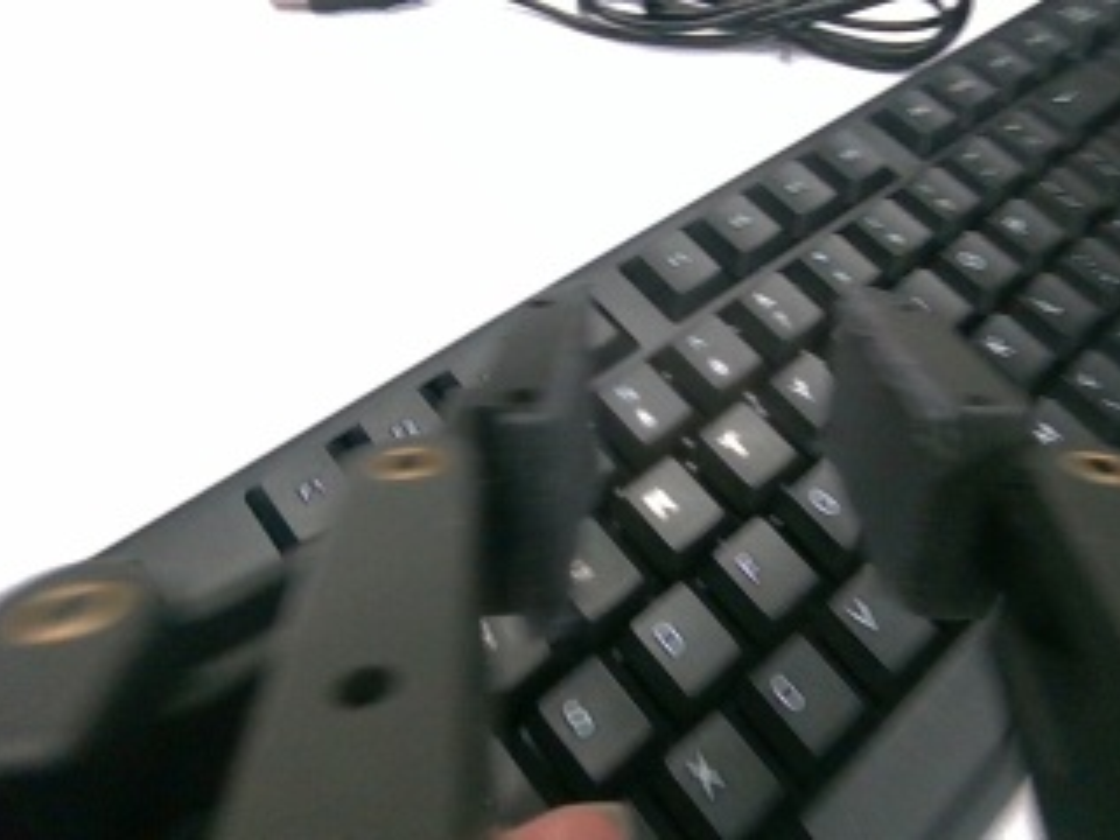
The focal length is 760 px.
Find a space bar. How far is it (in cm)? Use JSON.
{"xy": [946, 726], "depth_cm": 12.3}
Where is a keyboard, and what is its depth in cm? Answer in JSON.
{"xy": [1118, 187], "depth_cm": 19.0}
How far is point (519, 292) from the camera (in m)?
0.182
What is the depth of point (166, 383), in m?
0.160
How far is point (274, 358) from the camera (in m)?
0.165
